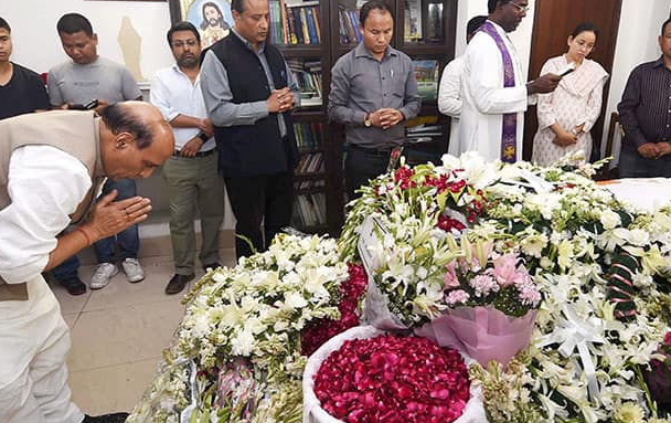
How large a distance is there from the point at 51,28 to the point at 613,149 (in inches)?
159

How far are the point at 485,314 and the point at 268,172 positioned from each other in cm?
207

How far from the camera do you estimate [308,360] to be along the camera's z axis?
4.21 feet

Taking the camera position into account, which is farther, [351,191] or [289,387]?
[351,191]

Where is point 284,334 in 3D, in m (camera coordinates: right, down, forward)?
(-0.13, 0.33, 1.45)

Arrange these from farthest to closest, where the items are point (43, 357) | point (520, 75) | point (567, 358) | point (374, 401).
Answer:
point (520, 75) > point (43, 357) > point (567, 358) > point (374, 401)

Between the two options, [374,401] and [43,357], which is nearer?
[374,401]

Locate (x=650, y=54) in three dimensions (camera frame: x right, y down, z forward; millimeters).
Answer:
(2432, -1206, 3915)

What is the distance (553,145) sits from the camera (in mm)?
3534

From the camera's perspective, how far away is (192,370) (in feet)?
5.16

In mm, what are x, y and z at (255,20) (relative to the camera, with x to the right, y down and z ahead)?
(-387, -957, 2810)

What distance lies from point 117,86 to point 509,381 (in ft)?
9.96

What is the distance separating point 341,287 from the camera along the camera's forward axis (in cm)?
158

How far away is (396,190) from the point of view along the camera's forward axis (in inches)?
63.5

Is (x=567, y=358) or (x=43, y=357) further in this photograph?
(x=43, y=357)

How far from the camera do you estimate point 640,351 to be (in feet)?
4.17

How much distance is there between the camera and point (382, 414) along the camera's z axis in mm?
1063

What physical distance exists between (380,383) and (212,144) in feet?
8.56

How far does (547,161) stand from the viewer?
11.7 ft

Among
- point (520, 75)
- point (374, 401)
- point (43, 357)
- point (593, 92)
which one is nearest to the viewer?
point (374, 401)

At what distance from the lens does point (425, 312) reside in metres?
1.16

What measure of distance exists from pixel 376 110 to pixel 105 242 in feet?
6.91

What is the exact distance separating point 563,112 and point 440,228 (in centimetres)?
250
